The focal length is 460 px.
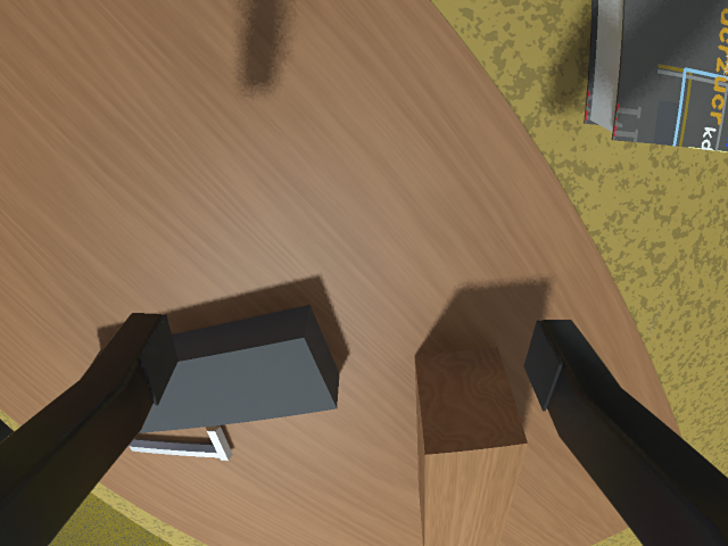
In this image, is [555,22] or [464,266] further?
[464,266]

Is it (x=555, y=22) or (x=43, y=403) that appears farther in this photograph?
(x=43, y=403)

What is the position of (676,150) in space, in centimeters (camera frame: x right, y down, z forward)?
(11.8, -4.6, 14.1)

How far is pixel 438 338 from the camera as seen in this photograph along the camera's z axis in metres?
0.185

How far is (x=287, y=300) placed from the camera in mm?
176

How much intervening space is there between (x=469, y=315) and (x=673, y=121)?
0.106 metres

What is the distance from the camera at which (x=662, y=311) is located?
179 mm

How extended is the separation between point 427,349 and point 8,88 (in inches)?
7.93

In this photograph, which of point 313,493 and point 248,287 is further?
point 313,493

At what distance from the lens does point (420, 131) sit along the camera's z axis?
5.58 inches

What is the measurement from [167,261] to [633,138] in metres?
0.170

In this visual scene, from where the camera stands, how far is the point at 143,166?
14.7cm

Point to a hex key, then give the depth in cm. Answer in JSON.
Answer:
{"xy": [187, 446], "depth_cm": 22.1}

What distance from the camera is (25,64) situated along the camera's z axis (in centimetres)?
12.4

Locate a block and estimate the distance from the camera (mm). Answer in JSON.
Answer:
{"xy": [248, 373], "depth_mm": 169}

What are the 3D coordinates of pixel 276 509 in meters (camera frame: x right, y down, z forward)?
(-0.055, 0.149, 0.260)

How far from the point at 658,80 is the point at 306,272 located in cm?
13.7

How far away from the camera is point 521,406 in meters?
0.208

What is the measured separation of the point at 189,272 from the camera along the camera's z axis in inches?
6.69
